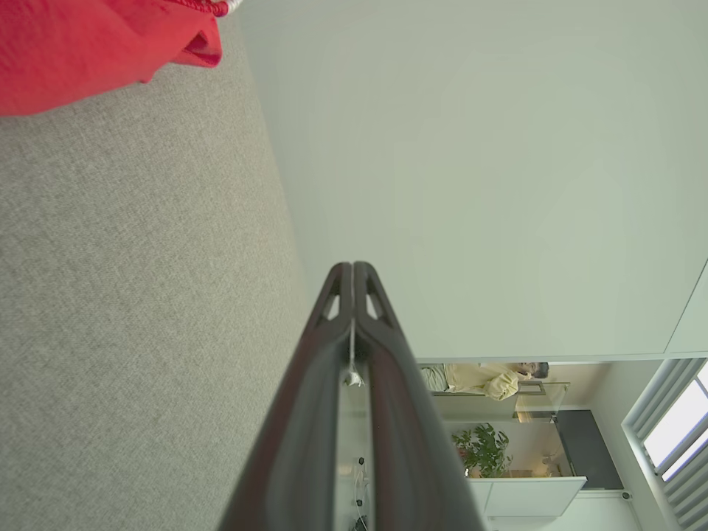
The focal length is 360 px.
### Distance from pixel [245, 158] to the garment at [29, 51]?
roughly 20.0 centimeters

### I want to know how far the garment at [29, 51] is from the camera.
roughly 9.6 centimeters

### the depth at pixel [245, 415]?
roughly 28.3 centimeters

